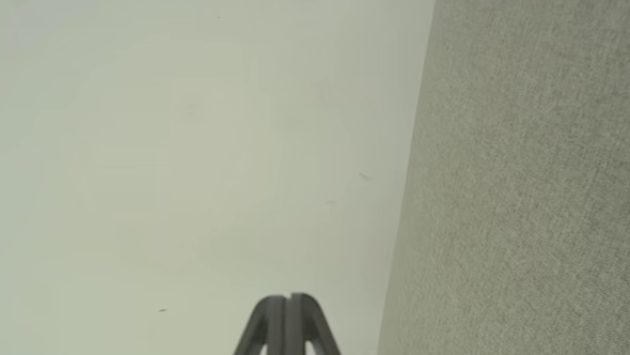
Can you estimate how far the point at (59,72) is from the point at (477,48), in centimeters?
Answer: approx. 38.3 centimeters
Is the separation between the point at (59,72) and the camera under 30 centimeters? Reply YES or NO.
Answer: NO
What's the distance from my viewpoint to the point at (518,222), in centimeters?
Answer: approx. 26.0 centimeters
